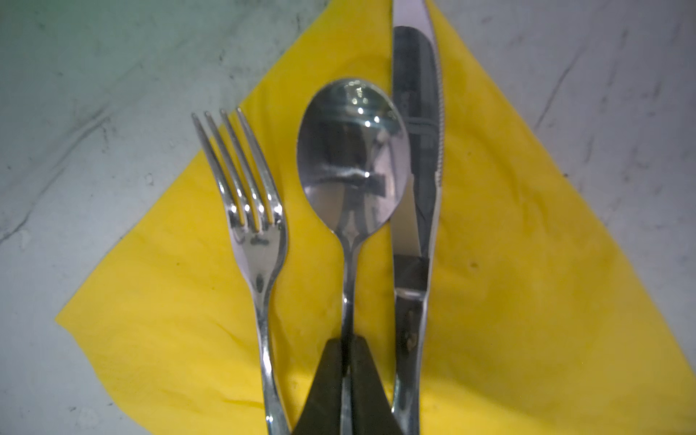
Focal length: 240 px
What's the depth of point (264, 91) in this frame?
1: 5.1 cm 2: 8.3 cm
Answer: 2
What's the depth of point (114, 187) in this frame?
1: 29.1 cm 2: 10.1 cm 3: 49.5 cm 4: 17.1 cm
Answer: 2
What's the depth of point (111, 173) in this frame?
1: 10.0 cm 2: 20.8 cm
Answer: 1
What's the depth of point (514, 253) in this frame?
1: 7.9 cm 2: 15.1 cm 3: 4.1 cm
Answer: 1
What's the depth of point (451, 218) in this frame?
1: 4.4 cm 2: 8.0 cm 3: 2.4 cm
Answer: 2
